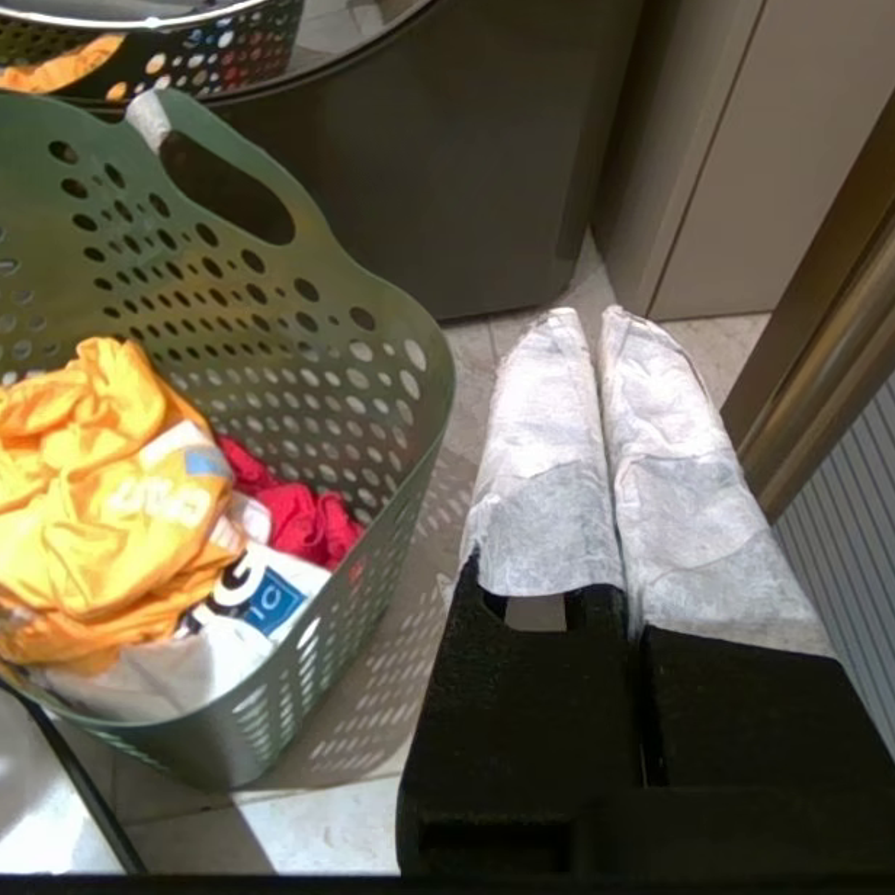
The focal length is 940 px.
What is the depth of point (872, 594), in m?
0.391
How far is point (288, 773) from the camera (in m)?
0.671
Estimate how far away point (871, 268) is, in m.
0.327
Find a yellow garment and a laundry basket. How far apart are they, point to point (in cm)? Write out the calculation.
Yellow garment: at (63, 512), depth ~ 63.6 cm
Laundry basket: at (5, 236), depth ~ 64.6 cm
Difference in the image plane ~ 19.4 cm
Depth difference = 64.6 - 63.6 = 1.0 cm
Distance = sqrt(difference in the image plane**2 + depth difference**2) = sqrt(19.4**2 + 1.0**2) = 19.4 cm
